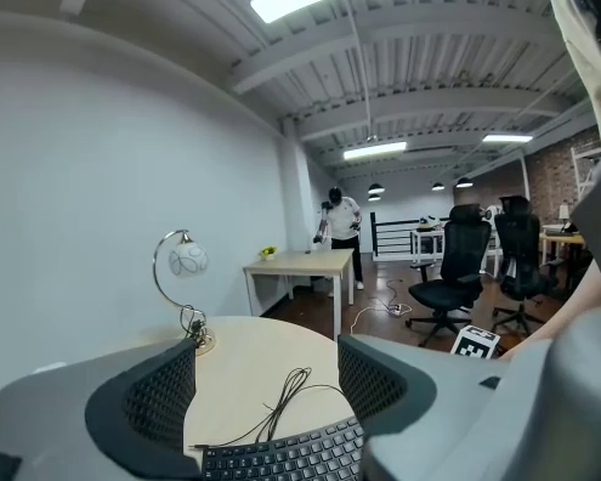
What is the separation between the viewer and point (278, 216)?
2.736 metres

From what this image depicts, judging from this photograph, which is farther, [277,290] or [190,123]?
[277,290]

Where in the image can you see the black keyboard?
[285,475]

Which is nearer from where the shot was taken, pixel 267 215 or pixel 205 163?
pixel 205 163

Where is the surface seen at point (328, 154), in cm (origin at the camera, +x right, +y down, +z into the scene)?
(79.4, -231.8, 478.5)

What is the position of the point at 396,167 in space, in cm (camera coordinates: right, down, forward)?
(282.8, -213.4, 500.2)

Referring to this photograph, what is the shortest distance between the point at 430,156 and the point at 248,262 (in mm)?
5422

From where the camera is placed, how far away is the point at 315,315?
2.323 m

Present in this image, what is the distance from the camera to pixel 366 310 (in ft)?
7.587

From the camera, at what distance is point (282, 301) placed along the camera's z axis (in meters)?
2.750

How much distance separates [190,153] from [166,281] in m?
1.016

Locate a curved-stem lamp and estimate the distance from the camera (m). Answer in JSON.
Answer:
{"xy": [190, 259], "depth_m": 0.499}

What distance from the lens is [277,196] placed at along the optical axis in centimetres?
270.4

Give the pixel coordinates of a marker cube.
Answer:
(476, 344)

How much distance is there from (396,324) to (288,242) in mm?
1975

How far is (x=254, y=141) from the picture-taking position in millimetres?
2142

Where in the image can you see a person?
[342,225]

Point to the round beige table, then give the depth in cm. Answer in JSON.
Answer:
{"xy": [238, 354], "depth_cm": 49.6}

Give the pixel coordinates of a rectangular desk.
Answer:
[298,264]

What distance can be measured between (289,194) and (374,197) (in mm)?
3550

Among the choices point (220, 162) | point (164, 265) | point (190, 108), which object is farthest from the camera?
point (220, 162)

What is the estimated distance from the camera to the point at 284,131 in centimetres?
281.4

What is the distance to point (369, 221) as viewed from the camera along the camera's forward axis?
220.41 inches
